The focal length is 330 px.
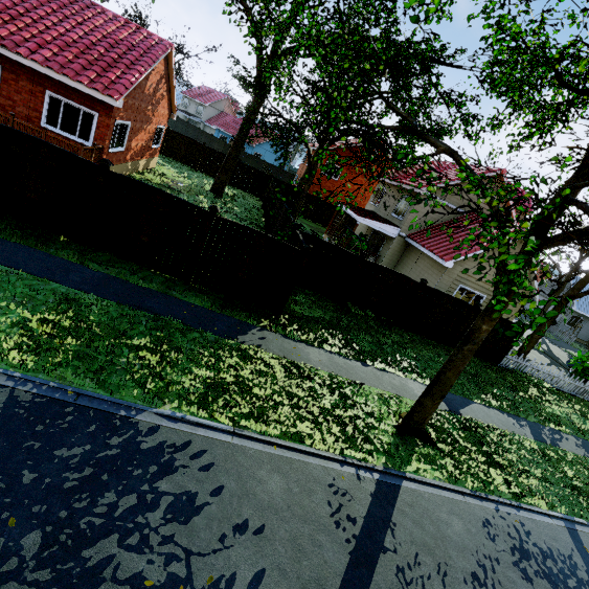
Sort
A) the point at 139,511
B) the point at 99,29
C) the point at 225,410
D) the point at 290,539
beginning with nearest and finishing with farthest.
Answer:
the point at 139,511 → the point at 290,539 → the point at 225,410 → the point at 99,29

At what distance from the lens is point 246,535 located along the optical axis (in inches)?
193

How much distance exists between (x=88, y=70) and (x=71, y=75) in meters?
0.85

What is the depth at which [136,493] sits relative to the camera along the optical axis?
4695 mm

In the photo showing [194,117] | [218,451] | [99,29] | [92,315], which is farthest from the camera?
[194,117]

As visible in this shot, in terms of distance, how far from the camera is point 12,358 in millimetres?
5471

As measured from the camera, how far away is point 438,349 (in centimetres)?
1532

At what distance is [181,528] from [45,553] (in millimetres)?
1550

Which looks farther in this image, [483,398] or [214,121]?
[214,121]

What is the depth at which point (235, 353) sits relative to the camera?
8511 millimetres

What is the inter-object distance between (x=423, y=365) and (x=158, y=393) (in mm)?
10224

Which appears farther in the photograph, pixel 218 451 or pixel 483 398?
pixel 483 398

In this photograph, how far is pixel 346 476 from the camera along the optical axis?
6788 mm

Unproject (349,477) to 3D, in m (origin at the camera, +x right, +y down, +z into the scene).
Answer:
(1.10, 3.66, 6.80)

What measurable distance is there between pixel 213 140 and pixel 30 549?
55848mm

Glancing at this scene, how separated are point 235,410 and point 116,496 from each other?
2690 mm

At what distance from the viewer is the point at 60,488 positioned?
14.2 ft

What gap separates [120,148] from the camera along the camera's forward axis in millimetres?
15890

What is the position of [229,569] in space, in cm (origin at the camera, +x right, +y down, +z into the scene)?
(-86, 362, 443)

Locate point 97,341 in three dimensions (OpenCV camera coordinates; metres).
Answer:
(-4.00, 0.95, 6.67)

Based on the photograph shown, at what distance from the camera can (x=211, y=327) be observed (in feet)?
29.4

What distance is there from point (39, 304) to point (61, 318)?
2.08ft

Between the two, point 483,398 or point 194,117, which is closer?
point 483,398
